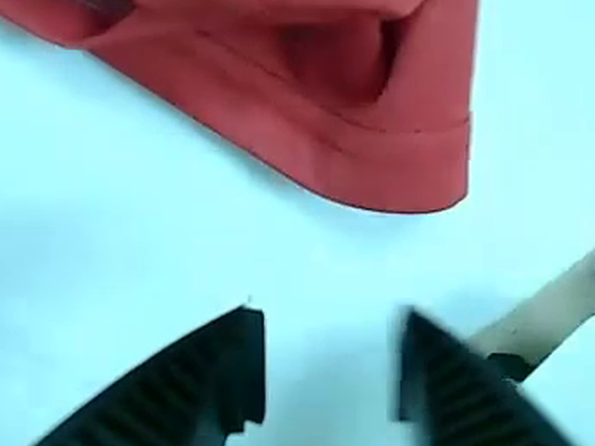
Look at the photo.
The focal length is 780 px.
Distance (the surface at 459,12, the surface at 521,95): 4.3 cm
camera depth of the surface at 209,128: 18.5 cm
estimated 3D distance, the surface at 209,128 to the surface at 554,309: 11.7 cm
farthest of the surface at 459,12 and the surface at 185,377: The surface at 459,12
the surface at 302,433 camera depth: 24.0 cm
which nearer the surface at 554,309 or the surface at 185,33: The surface at 185,33
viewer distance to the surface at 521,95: 19.4 cm
